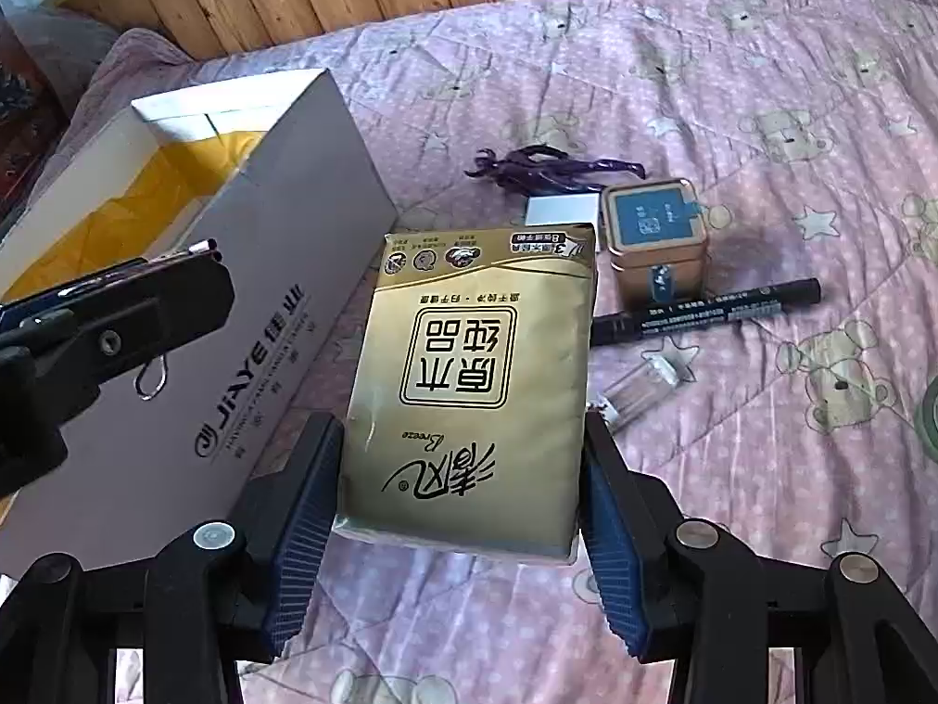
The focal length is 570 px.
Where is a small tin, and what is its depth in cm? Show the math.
Position in the image: (657, 224)
Endpoints: (648, 182), (668, 303)
Apparent size = sqrt((668 - 648)^2 + (303 - 182)^2) = 123 px
Real size ≈ 6.1 cm
Distance = focal length * real size / apparent size = 570 * 6.1 / 123 = 28.3 cm
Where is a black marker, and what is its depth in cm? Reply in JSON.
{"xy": [678, 316], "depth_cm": 26.6}
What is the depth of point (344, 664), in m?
0.208
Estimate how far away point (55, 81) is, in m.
0.785
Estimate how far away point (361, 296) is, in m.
0.355
